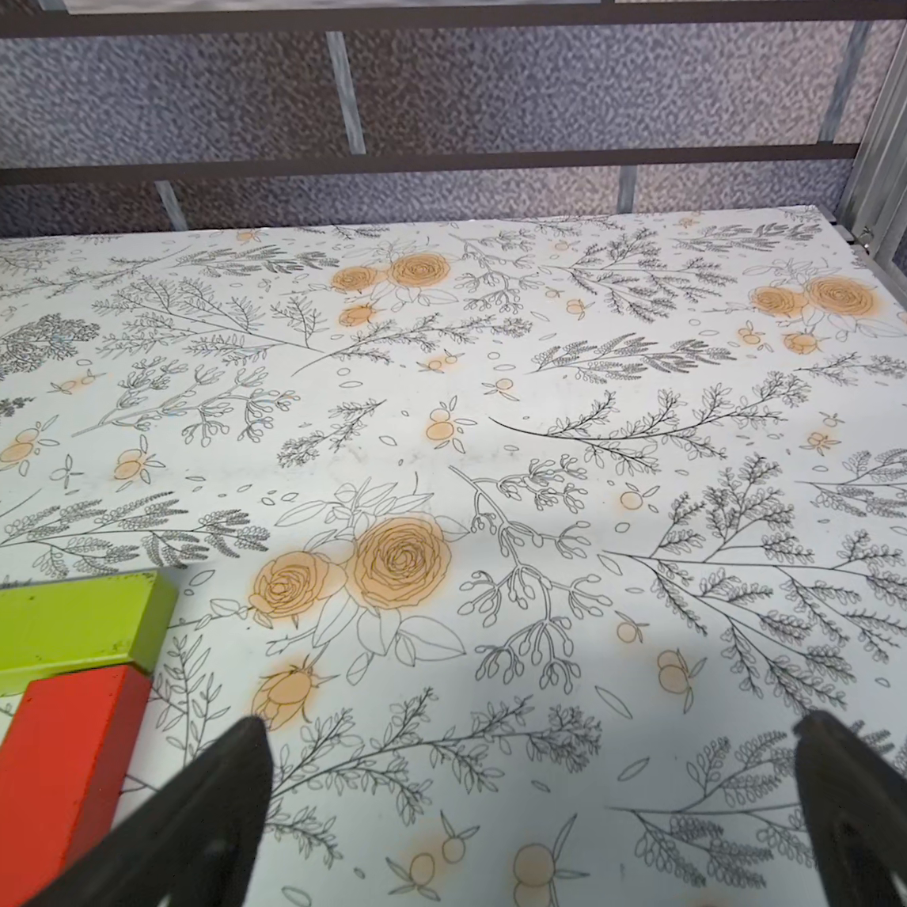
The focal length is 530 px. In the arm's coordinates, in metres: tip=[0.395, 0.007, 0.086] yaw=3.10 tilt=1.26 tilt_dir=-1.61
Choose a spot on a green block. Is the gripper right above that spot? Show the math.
Green block: at (32, 632)
Where the gripper would land: (536, 841)
Gap right in the picture ≈ -0.164 m
Gap up in the picture ≈ 0.049 m
Picture right, in the arm's axes = (cos(yaw), sin(yaw)) = (cos(3.10), sin(3.10)) = (-0.999, 0.042)
Picture up, in the arm's axes = (-sin(yaw), cos(yaw)) = (-0.042, -0.999)
Move = gap right · picture right + gap up · picture up = -0.164 · (-0.999, 0.042) + 0.049 · (-0.042, -0.999) = (0.162, -0.056) m
Target = tip + move = (0.395, 0.007) + (0.162, -0.056) = (0.557, -0.049) m
Distance to move = √(0.162² + (-0.056)²) = 0.171 m
Lined up (within 0.02 m)? 0.171 ≥ 0.02, so no
